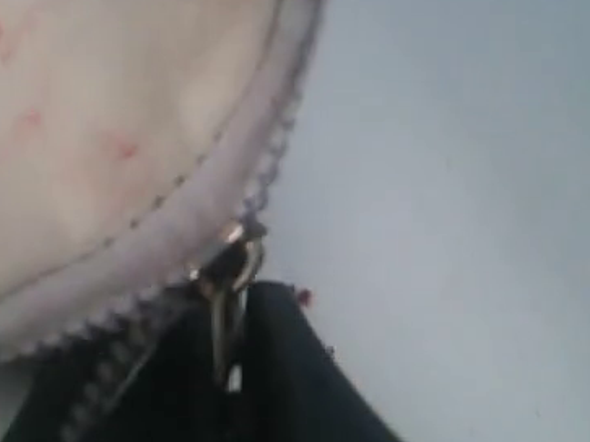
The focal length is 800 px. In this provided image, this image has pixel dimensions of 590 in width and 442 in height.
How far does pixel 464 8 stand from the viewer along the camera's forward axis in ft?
1.276

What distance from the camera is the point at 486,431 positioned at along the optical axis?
0.324 m

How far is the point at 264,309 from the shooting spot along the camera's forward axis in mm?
108

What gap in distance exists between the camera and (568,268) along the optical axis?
386 millimetres

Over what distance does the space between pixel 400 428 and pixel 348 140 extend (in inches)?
4.12

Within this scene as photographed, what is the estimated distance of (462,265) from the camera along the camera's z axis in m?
0.338

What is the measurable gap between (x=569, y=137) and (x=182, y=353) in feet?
1.183

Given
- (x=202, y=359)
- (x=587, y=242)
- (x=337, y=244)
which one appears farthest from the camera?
(x=587, y=242)

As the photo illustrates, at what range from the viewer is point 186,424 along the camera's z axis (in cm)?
8.2

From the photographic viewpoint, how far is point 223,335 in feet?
0.332

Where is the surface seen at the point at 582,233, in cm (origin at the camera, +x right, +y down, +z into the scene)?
(13.7, 0.5, 40.2)

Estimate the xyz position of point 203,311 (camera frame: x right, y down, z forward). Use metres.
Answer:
(-0.012, 0.012, 0.106)

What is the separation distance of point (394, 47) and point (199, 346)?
0.271 metres

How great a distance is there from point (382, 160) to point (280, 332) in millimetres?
226

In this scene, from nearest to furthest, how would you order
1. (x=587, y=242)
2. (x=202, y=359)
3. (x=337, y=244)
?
(x=202, y=359)
(x=337, y=244)
(x=587, y=242)

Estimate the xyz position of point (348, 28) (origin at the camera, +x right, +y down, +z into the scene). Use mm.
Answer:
(23, -80, 330)

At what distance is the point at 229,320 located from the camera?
105 mm

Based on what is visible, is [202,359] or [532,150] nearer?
[202,359]

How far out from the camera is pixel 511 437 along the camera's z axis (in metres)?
0.333

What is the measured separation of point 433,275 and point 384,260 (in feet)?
0.088

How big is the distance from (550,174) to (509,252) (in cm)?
5.9

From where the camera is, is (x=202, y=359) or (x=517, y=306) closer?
(x=202, y=359)
